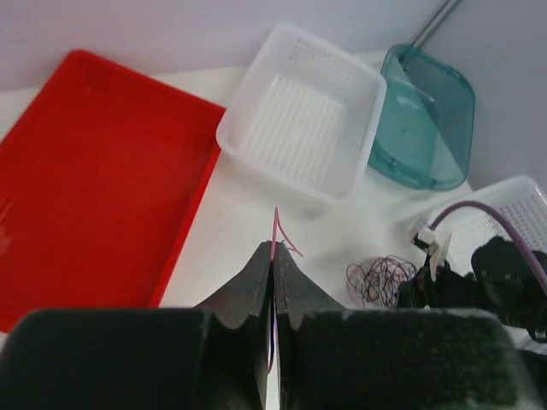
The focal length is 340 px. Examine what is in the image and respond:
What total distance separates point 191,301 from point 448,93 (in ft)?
2.729

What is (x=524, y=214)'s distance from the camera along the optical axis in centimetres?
76.5

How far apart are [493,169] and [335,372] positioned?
1.005m

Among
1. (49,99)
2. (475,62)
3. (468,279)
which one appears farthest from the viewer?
(475,62)

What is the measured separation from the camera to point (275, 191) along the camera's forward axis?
665 millimetres

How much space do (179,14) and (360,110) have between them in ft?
1.362

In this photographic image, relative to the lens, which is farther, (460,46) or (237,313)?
(460,46)

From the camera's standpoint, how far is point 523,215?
2.515 ft

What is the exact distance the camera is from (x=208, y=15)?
0.612 metres

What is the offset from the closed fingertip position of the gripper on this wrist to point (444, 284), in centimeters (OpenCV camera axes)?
(23.7, 7.6, 28.1)

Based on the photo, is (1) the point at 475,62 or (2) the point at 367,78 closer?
(2) the point at 367,78

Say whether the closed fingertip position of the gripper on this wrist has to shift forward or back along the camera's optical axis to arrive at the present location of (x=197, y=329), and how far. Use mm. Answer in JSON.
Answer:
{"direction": "back", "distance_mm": 117}

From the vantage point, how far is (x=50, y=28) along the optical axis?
530mm

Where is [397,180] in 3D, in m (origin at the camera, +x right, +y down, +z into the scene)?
(0.291, -0.073, 0.734)

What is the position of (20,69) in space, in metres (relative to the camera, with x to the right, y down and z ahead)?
(-0.422, -0.249, 0.576)

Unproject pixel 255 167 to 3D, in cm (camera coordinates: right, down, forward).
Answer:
(-1.7, -7.4, 54.7)

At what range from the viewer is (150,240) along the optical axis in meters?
0.565

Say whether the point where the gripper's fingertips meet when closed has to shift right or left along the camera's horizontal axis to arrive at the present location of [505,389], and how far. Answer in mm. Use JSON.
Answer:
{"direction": "right", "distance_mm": 23}

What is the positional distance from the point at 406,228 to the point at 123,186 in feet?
1.883

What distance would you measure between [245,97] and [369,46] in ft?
1.540

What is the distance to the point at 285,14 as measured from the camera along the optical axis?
2.211 ft

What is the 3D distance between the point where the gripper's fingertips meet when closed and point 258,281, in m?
0.053

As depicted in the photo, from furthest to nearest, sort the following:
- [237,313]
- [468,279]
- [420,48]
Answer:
1. [420,48]
2. [468,279]
3. [237,313]

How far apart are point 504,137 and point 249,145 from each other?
24.91 inches

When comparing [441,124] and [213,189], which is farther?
[441,124]

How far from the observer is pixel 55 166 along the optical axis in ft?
1.880

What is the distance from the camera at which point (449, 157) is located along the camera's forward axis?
0.801 m
